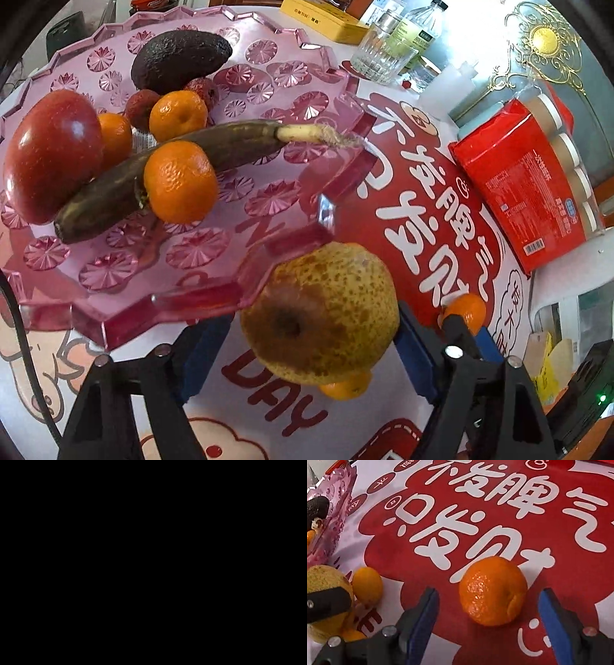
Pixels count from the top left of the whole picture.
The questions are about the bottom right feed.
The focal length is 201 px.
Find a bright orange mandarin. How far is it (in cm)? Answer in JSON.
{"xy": [493, 590], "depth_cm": 11.2}
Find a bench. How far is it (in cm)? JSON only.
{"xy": [554, 471], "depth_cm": 24.5}
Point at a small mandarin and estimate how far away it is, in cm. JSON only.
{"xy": [368, 584], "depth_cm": 14.9}
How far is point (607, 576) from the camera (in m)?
0.141
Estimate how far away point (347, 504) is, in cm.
18.7
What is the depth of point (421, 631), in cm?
8.4
